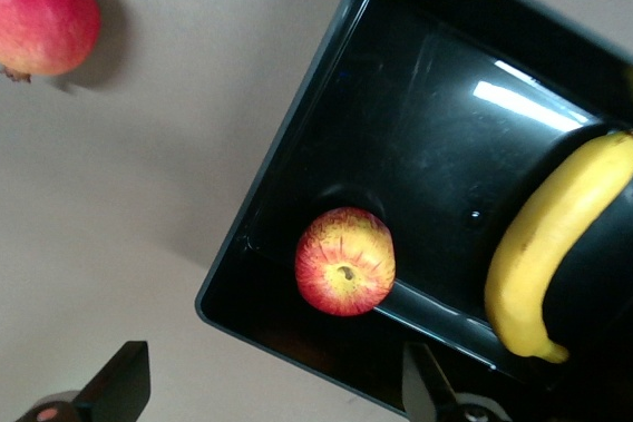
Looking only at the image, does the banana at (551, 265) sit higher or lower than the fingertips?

The banana at (551, 265) is higher in the image.

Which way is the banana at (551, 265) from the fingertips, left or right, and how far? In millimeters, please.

Estimate: 186 mm to the right.

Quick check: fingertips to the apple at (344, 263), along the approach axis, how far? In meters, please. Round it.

Around 0.12 m forward.

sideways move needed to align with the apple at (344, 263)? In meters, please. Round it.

It's 0.04 m to the right.

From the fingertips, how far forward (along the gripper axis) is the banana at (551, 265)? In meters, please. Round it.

About 0.14 m.

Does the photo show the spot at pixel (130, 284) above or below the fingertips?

In the photo, the spot at pixel (130, 284) is above the fingertips.

